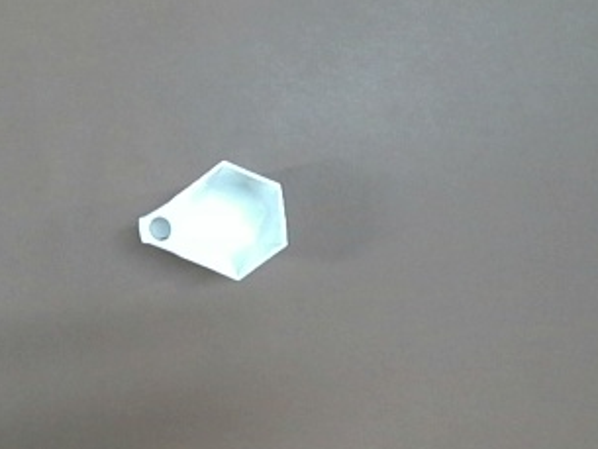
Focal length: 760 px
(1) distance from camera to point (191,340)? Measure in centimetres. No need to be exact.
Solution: 65cm
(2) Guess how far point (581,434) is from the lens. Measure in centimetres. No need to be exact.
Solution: 68cm
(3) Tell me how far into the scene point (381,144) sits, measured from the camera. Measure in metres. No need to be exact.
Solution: 0.65m
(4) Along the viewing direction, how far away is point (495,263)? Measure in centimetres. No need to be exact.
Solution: 66cm
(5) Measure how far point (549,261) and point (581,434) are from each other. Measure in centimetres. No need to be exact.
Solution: 16cm
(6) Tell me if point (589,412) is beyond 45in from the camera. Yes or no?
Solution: no
